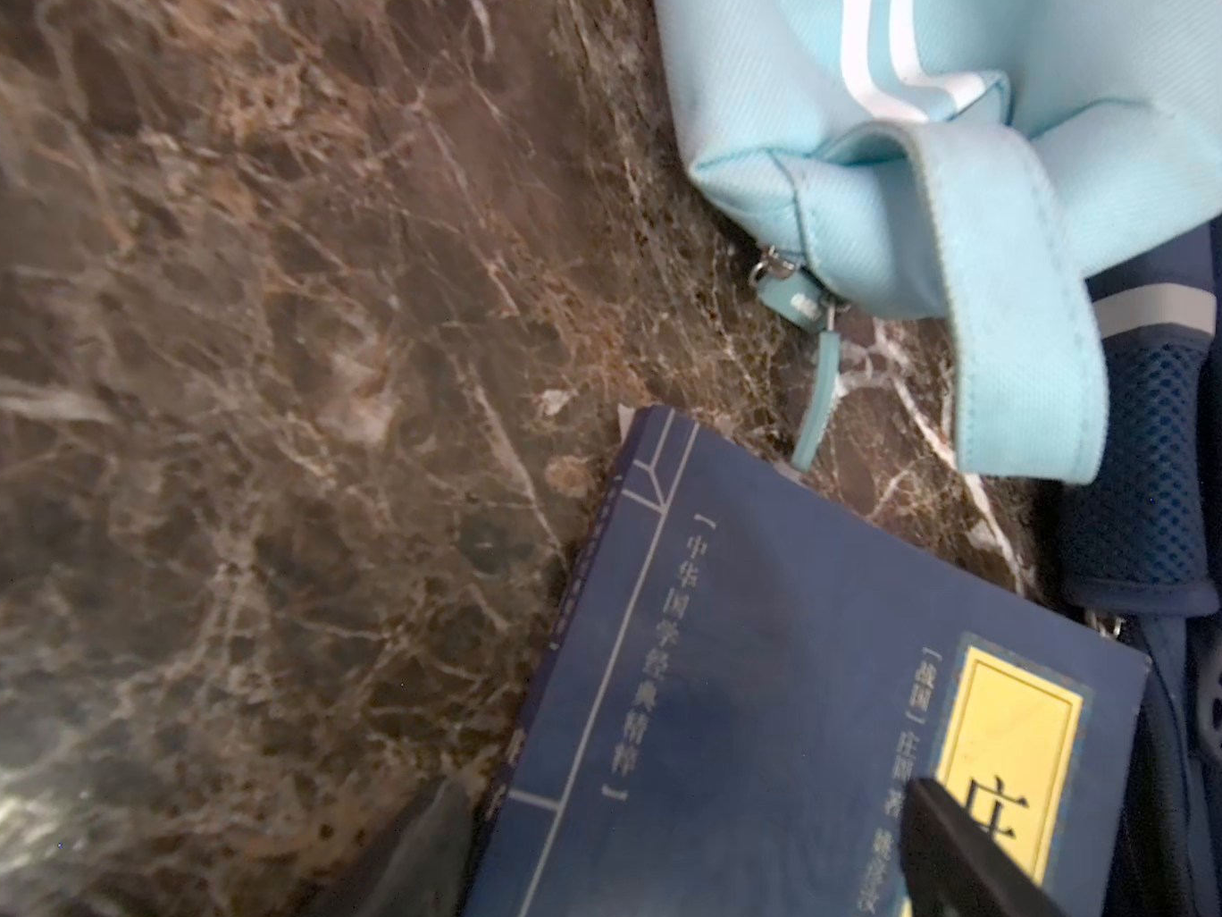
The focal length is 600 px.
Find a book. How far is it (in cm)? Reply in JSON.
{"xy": [775, 665], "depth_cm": 11.3}
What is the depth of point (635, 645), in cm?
10.4
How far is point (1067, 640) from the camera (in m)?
0.14
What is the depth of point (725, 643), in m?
0.11
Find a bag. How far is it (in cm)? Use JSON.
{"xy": [942, 92], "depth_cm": 11.6}
